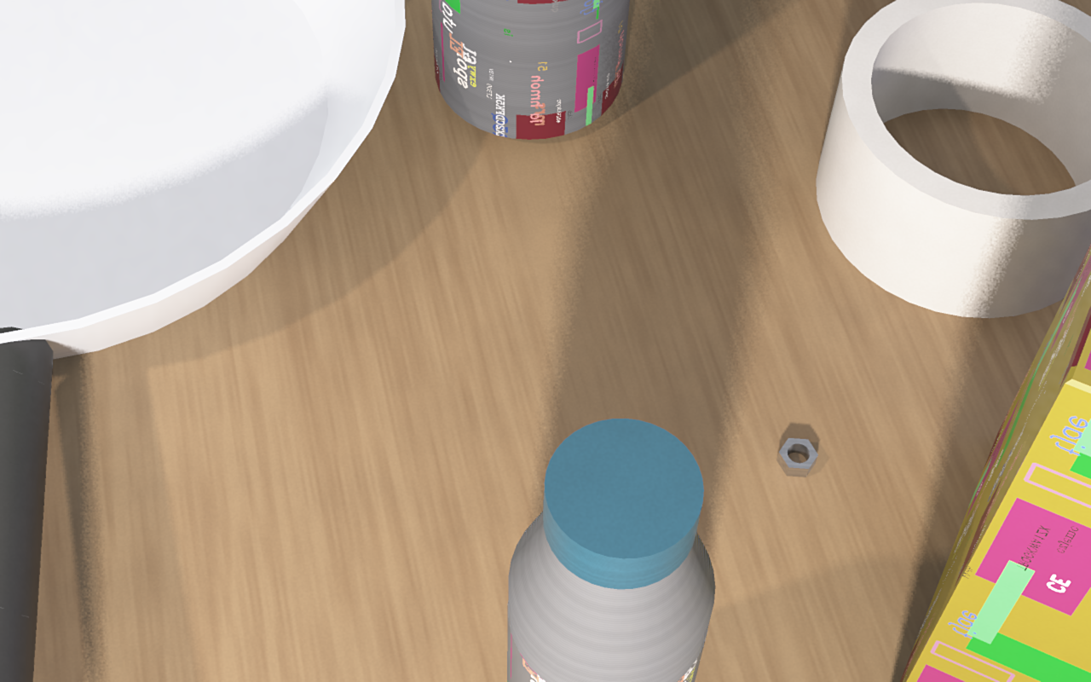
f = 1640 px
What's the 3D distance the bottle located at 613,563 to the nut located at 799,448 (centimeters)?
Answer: 17.5 centimetres
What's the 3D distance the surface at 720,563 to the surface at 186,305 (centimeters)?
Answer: 16.9 centimetres
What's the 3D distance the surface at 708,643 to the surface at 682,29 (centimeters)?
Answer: 22.5 centimetres
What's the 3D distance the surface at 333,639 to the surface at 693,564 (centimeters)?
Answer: 14.2 centimetres
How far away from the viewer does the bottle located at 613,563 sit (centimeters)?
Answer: 30.1 centimetres
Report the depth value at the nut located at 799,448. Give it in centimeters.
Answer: 46.5 centimetres
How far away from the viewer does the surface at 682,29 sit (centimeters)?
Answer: 56.0 centimetres
